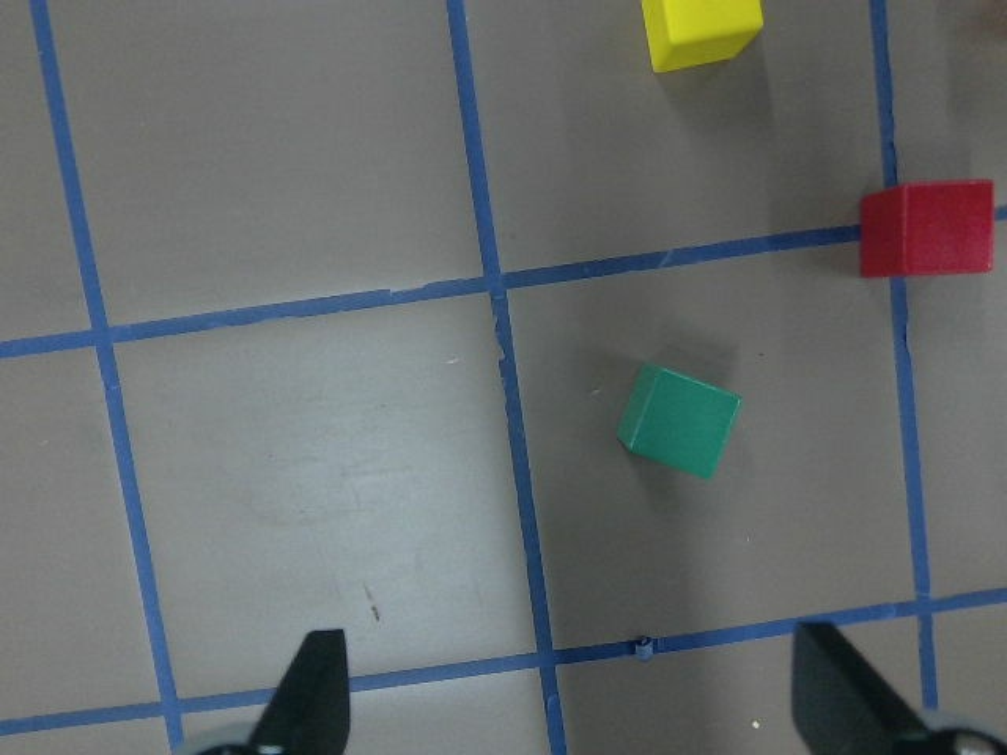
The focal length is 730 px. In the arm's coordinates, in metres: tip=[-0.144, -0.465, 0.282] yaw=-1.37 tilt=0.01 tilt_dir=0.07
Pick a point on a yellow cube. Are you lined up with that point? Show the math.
Yellow cube: pixel (689, 32)
Where the gripper would land: (527, 429)
Offset right in the image: about 0.085 m
Offset up in the image: about 0.215 m
Image right, in the arm's axes = (cos(yaw), sin(yaw)) = (cos(-1.37), sin(-1.37)) = (0.199, -0.980)
Image up, in the arm's axes = (-sin(yaw), cos(yaw)) = (0.980, 0.199)
Move = offset right * image right + offset up * image up = 0.085 * (0.199, -0.980) + 0.215 * (0.980, 0.199) = (0.228, -0.041) m
New position = tip + move = (-0.144, -0.465) + (0.228, -0.041) = (0.084, -0.506) m
Distance to move = sqrt(0.228^2 + (-0.041)^2) = 0.232 m
Lined up (within 0.02 m)? 0.232 >= 0.02, so no
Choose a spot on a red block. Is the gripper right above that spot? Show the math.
Red block: pixel (921, 228)
Where the gripper would land: (527, 429)
Offset right in the image: about 0.209 m
Offset up in the image: about 0.114 m
Image right, in the arm's axes = (cos(yaw), sin(yaw)) = (cos(-1.37), sin(-1.37)) = (0.199, -0.980)
Image up, in the arm's axes = (-sin(yaw), cos(yaw)) = (0.980, 0.199)
Move = offset right * image right + offset up * image up = 0.209 * (0.199, -0.980) + 0.114 * (0.980, 0.199) = (0.153, -0.182) m
New position = tip + move = (-0.144, -0.465) + (0.153, -0.182) = (0.009, -0.647) m
Distance to move = sqrt(0.153^2 + (-0.182)^2) = 0.238 m
Lined up (within 0.02 m)? 0.238 >= 0.02, so no
